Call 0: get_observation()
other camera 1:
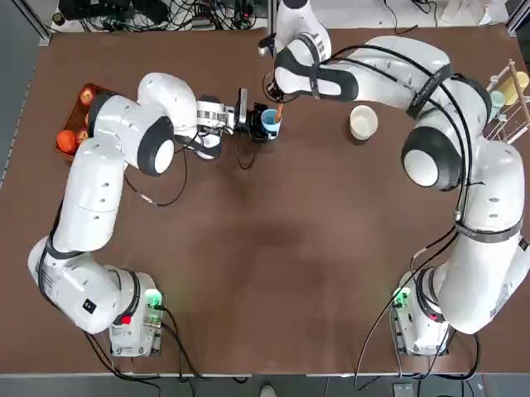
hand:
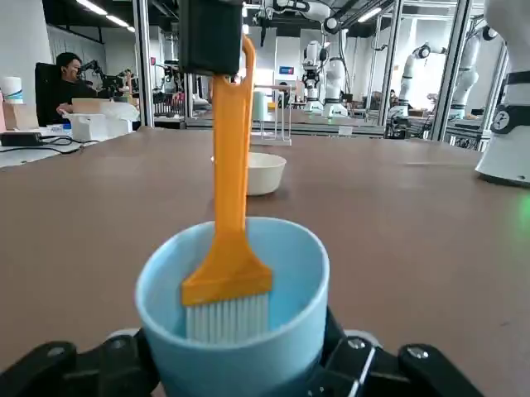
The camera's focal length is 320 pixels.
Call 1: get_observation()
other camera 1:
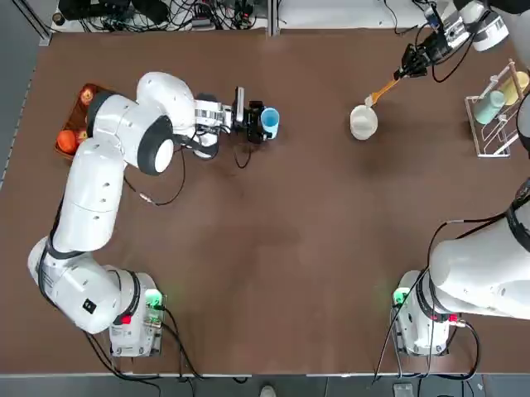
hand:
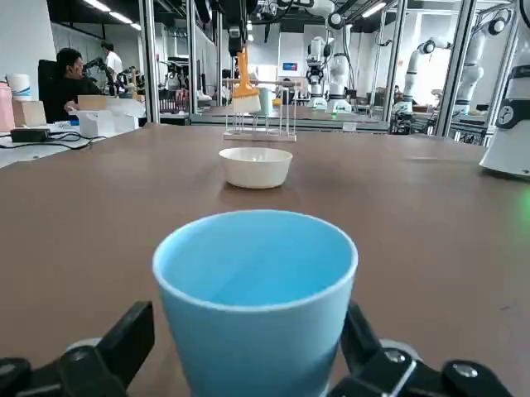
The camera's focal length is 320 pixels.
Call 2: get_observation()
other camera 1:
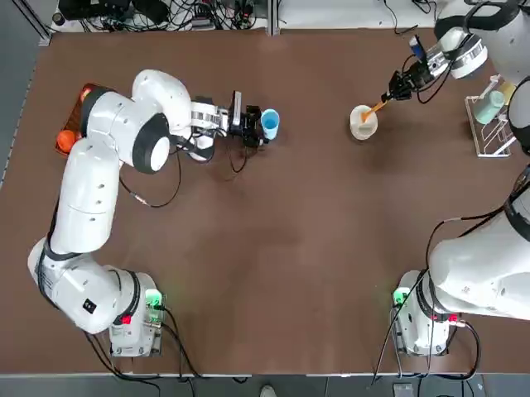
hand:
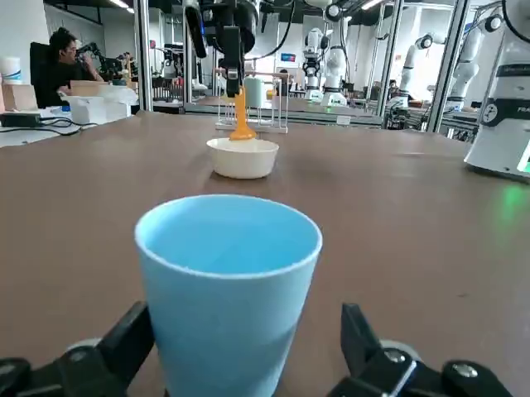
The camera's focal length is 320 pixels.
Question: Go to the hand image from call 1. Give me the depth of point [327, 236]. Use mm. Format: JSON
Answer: {"answer_mm": 142}

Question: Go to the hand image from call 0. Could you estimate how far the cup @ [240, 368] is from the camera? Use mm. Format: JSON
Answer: {"answer_mm": 88}

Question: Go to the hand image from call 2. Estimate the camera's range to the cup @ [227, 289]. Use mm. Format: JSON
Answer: {"answer_mm": 104}

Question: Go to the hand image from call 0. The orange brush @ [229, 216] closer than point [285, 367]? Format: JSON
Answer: {"answer": false}

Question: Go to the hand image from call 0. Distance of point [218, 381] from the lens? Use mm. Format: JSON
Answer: {"answer_mm": 90}

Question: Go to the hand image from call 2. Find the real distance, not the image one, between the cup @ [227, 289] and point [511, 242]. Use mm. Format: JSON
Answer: {"answer_mm": 375}

